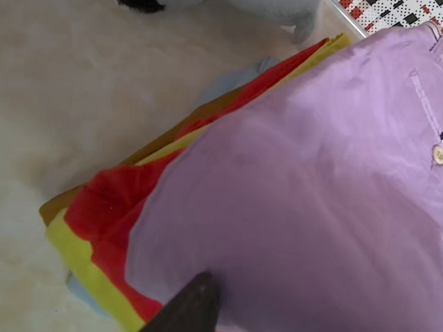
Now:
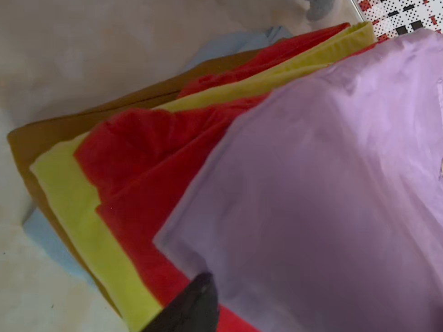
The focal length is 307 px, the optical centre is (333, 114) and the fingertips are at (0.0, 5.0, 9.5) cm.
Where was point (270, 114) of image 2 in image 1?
[194, 155]
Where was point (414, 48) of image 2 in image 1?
[368, 51]
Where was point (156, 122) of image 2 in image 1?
[124, 177]
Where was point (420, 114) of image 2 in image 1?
[393, 110]
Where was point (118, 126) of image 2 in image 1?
[93, 187]
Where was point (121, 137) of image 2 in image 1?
[97, 196]
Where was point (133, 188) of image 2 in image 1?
[109, 239]
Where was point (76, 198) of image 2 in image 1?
[81, 254]
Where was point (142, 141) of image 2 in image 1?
[115, 196]
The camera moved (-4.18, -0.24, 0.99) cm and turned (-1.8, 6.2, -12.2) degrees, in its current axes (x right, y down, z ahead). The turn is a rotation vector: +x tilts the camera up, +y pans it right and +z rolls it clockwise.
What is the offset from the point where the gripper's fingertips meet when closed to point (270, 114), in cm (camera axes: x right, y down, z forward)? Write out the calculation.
Same point in image 1: (194, 155)
Lens distortion: small
Corrected for the turn = (194, 155) rotated by (1.8, -6.2, 12.2) degrees = (147, 112)
Shift in x = 147 - 270 = -123 px
Pixels from centre = 147 - 333 = -186 px
Depth = (focal length * move right - pixels from centre * move ahead) / shift = (307 * (-4.18) - (-186) * 0.99) / (-123) = (-1283.26 - (-184.14)) / (-123) = -1099.12 / (-123) = 8.9 cm
Right of the camera = (x - centre x) * depth / focal length = (270 - 333) * 8.9 / 307 = -1.8 cm
Down from the camera = (y - centre y) * depth / focal length = (114 - 114) * 8.9 / 307 = 0.0 cm
From the fingertips = (right, down, depth) - fingertips = (-1.8, 0.0, 8.9) - (0.0, 5.0, 9.5) = (-1.8, -5.0, -0.6) cm
Would closing now pinch that exact spot? no
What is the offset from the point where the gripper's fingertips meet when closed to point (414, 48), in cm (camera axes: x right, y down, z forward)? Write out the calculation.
Same point in image 1: (368, 51)
Lens distortion: small
Corrected for the turn = (368, 51) rotated by (1.8, -6.2, 12.2) degrees = (348, 47)
Shift in x = 348 - 414 = -66 px
Pixels from centre = 348 - 333 = 15 px
Depth = (focal length * move right - pixels from centre * move ahead) / shift = (307 * (-4.18) - 15 * 0.99) / (-66) = (-1283.26 - 14.85) / (-66) = -1298.11 / (-66) = 19.7 cm
Right of the camera ~ 5.2 cm
Down from the camera ~ -3.9 cm
From the fingertips = (right, down, depth) - fingertips = (5.2, -3.9, 19.7) - (0.0, 5.0, 9.5) = (5.2, -8.9, 10.2) cm
Would closing now pinch that exact spot? no
